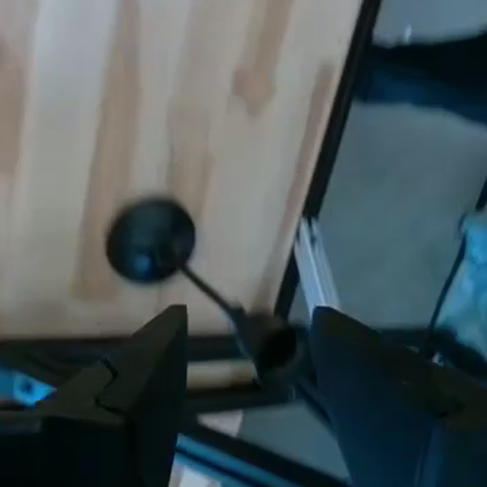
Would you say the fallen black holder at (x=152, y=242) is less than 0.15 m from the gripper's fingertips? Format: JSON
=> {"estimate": false}
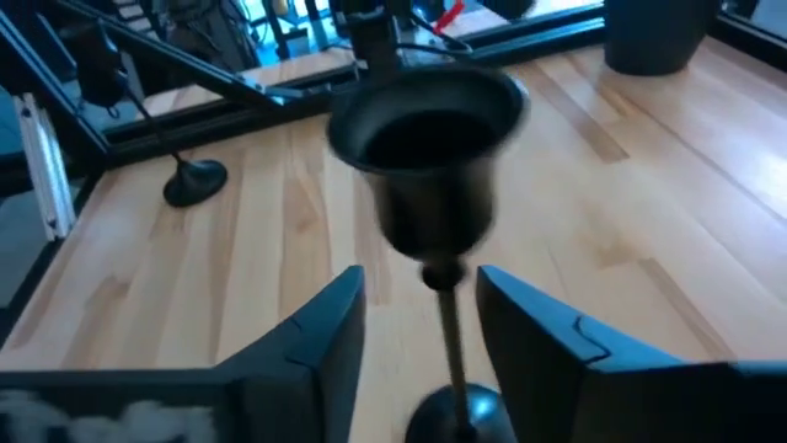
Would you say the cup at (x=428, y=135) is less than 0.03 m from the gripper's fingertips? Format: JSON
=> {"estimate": false}
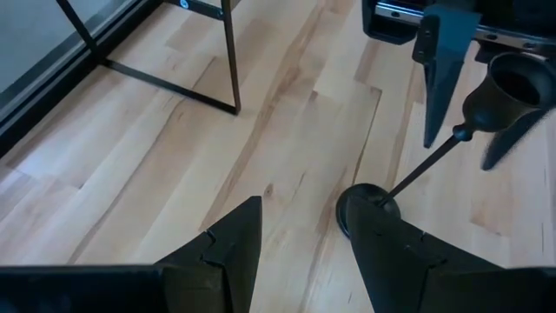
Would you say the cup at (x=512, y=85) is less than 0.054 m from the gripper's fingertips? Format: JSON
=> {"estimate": false}
